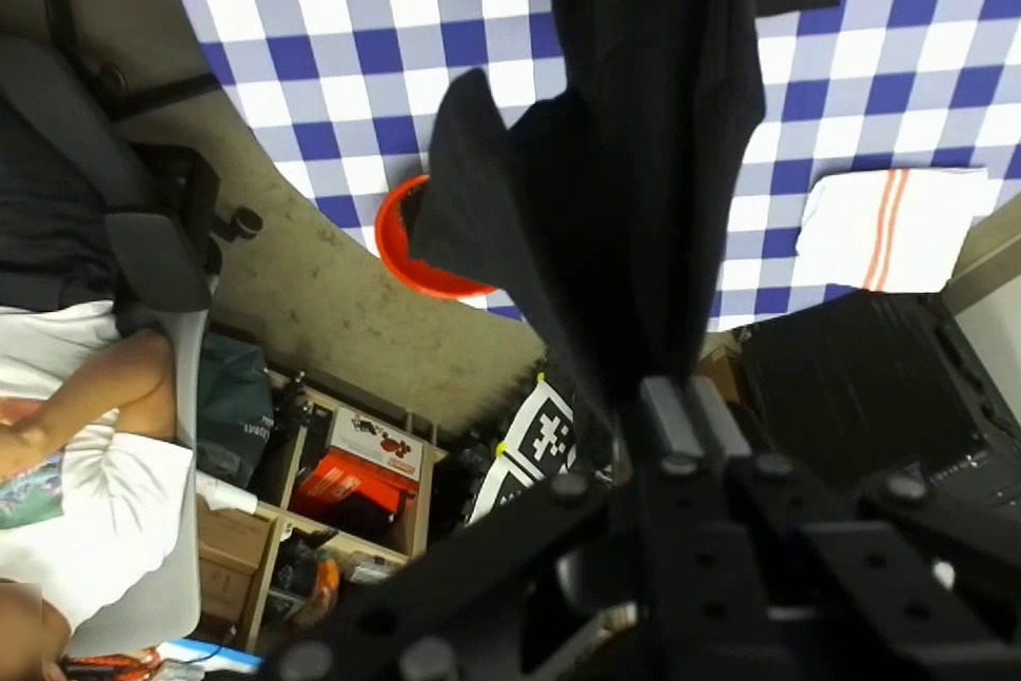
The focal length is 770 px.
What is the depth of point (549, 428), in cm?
222.3
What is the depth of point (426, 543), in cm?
221.3
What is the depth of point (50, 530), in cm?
98.8
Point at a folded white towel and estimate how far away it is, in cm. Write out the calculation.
Location: (885, 227)
Edge pixels: (800, 230), (969, 230)
Apparent size = 969 - 800 = 169 px
Physical size ~ 19.4 cm
Distance = focal length * physical size / apparent size = 770 * 19.4 / 169 = 88.4 cm
